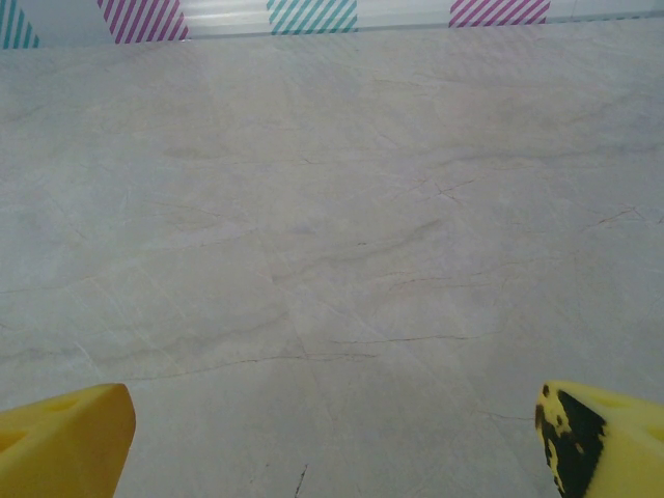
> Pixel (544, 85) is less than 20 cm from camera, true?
No.
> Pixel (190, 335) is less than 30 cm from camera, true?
Yes.
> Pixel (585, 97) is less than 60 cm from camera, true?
Yes.
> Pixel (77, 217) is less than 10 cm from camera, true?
No.
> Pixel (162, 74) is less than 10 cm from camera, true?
No.
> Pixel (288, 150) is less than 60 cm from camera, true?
Yes.
